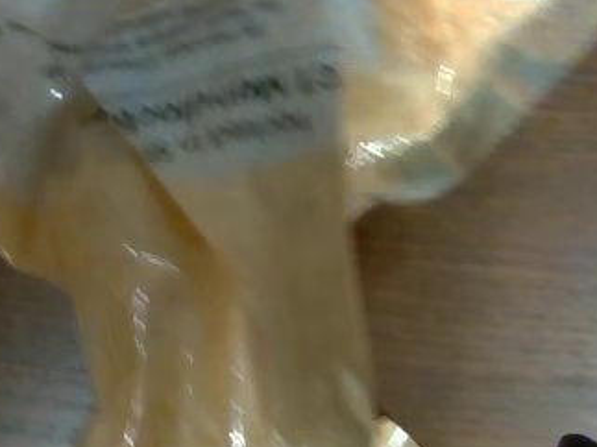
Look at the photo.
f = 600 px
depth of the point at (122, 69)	4.1in
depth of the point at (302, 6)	3.8in
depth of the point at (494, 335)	4.9in
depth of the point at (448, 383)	5.1in
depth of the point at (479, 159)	4.6in
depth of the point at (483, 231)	4.7in
